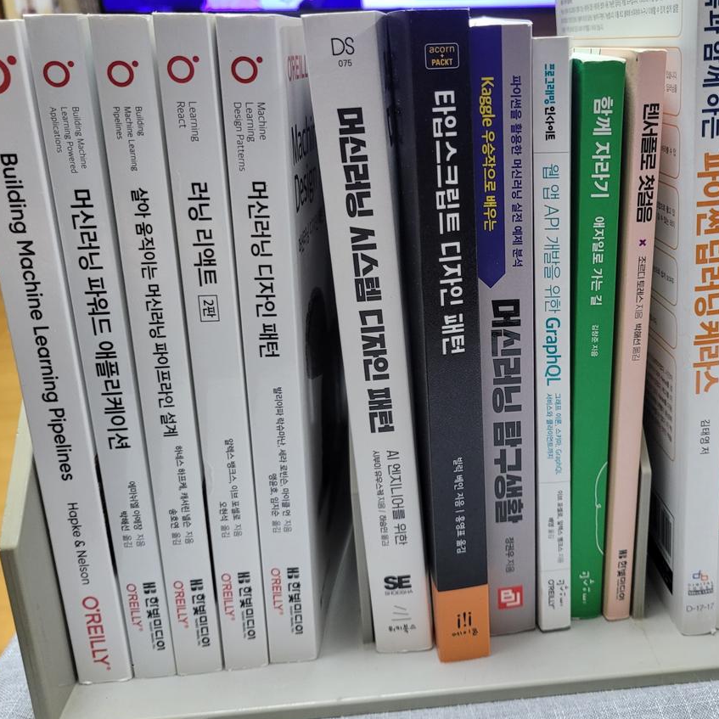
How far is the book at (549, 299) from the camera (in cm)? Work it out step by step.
Edge pixels: (553, 38), (549, 630)
Real size ≈ 27.0 cm
Size in the image = √((553 - 549)² + (630 - 38)²) = 592 px
Focal length ≈ 820 px
Distance = focal length × real size / size in the image = 820 × 27.0 / 592 = 37.4 cm
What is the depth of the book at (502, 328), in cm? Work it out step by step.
Edge pixels: (498, 20), (517, 633)
Real size ≈ 28.1 cm
Size in the image = √((517 - 498)² + (633 - 20)²) = 613 px
Distance = focal length × real size / size in the image = 820 × 28.1 / 613 = 37.6 cm
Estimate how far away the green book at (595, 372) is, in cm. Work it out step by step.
Edge pixels: (599, 56), (595, 618)
Real size ≈ 25.5 cm
Size in the image = √((599 - 595)² + (618 - 56)²) = 562 px
Distance = focal length × real size / size in the image = 820 × 25.5 / 562 = 37.2 cm
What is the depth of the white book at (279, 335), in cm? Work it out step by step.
Edge pixels: (259, 13), (316, 657)
Real size ≈ 28.8 cm
Size in the image = √((316 - 259)² + (657 - 13)²) = 647 px
Distance = focal length × real size / size in the image = 820 × 28.8 / 647 = 36.5 cm
